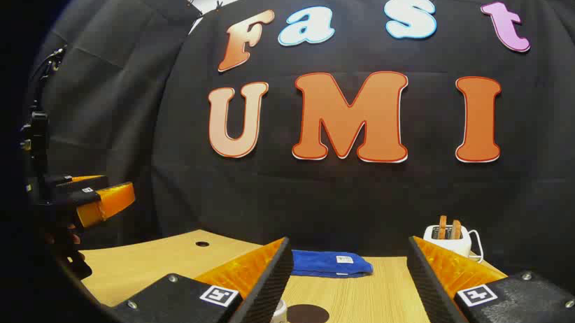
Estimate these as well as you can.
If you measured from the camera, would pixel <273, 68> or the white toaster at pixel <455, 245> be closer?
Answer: white toaster at pixel <455, 245>
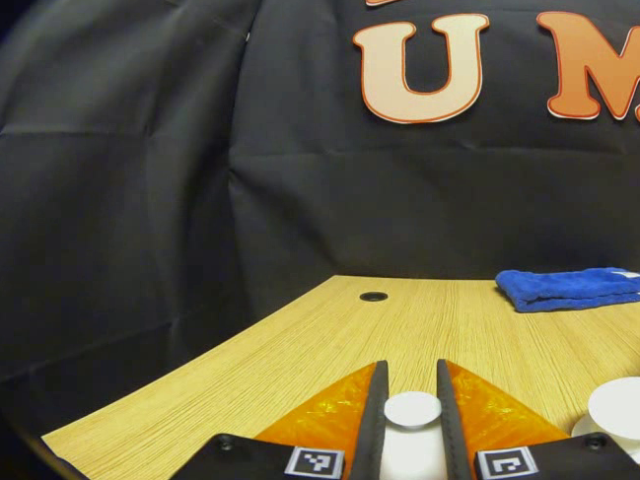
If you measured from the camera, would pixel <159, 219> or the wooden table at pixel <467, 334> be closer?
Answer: wooden table at pixel <467, 334>
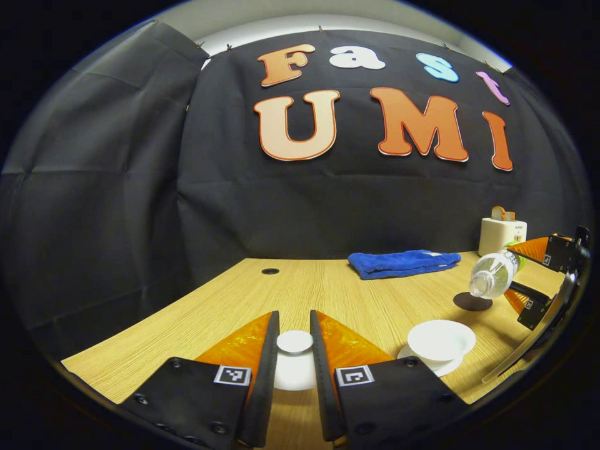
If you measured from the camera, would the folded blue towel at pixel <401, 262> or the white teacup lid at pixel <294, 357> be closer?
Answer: white teacup lid
